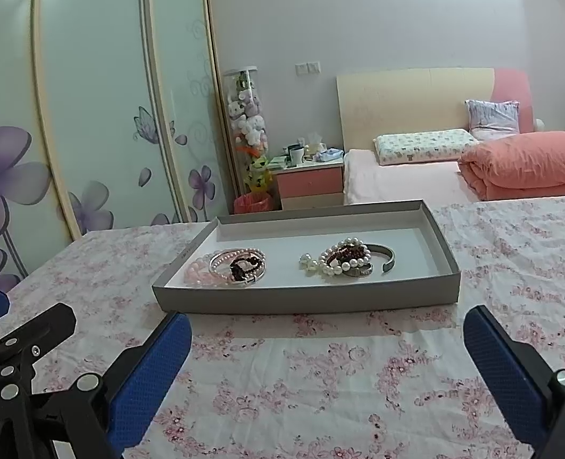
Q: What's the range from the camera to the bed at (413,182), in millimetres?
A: Approximately 1491 millimetres
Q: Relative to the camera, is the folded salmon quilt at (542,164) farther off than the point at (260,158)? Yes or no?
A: No
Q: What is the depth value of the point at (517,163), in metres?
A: Approximately 0.993 metres
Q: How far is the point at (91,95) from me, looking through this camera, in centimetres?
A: Approximately 111.3 centimetres
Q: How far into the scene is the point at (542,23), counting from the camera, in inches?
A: Approximately 61.0 inches
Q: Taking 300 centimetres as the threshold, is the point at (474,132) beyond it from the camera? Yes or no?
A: No
